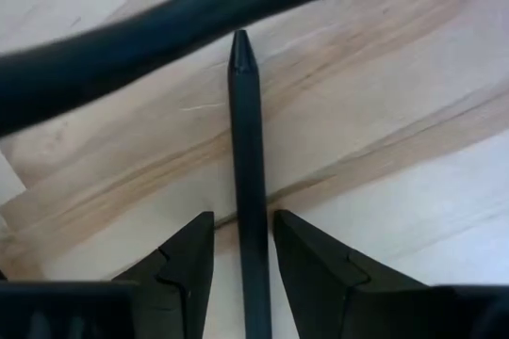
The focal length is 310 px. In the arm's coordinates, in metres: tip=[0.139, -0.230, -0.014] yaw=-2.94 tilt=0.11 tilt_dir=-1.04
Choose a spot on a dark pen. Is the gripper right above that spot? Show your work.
Dark pen: at (245, 169)
Going straight down, the gripper lands at: (247, 225)
Gap right in the image: about 0.000 m
Gap up in the image: about 0.023 m
Image right, in the arm's axes = (cos(yaw), sin(yaw)) = (cos(-2.94), sin(-2.94)) = (-0.980, -0.200)
Image up, in the arm's axes = (-sin(yaw), cos(yaw)) = (0.200, -0.980)
Move = gap right * image right + gap up * image up = 0.000 * (-0.980, -0.200) + 0.023 * (0.200, -0.980) = (0.005, -0.023) m
New position = tip + move = (0.139, -0.230) + (0.005, -0.023) = (0.144, -0.253) m
Distance to move = sqrt(0.005^2 + (-0.023)^2) = 0.024 m
Lined up (within 0.02 m)? 0.024 >= 0.02, so no
